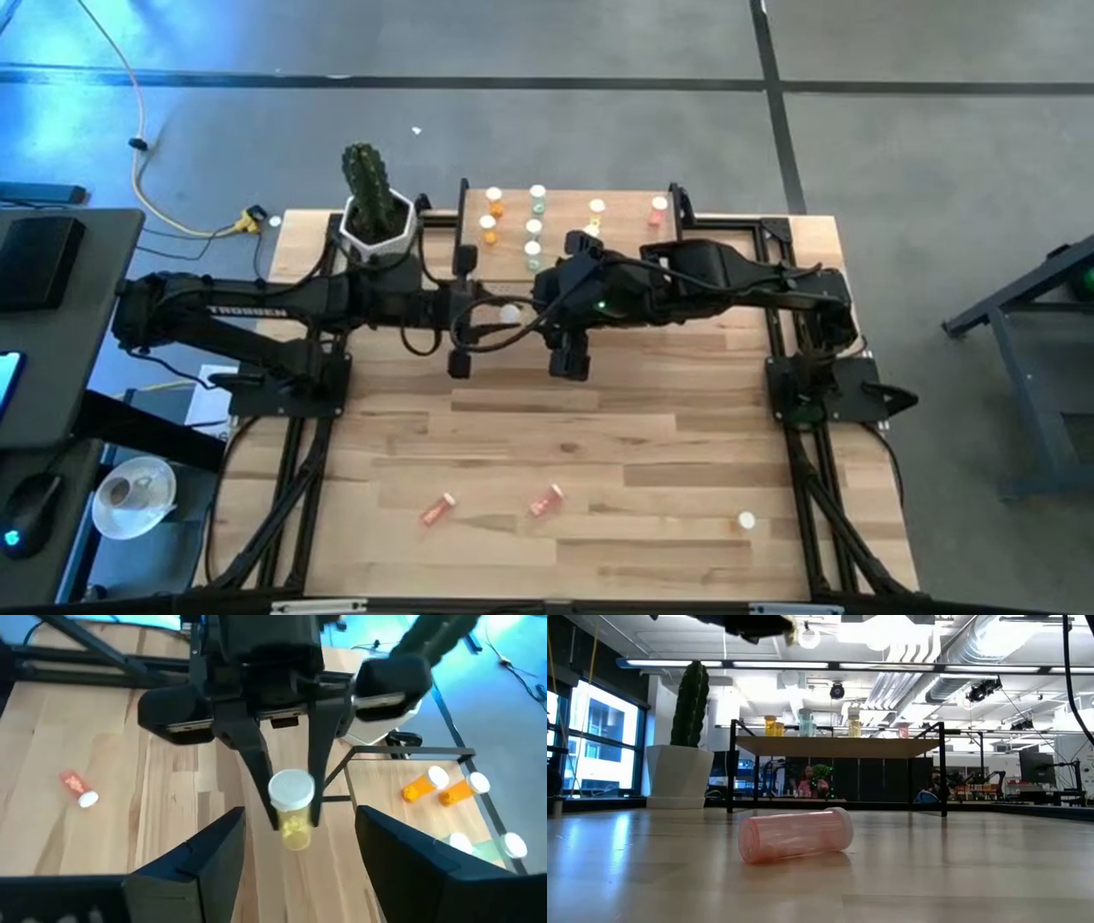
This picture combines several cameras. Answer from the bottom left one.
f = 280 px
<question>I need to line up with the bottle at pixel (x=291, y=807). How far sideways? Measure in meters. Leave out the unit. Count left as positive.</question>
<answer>0.003</answer>
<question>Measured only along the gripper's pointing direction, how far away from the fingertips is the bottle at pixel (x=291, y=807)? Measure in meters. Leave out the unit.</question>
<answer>0.046</answer>
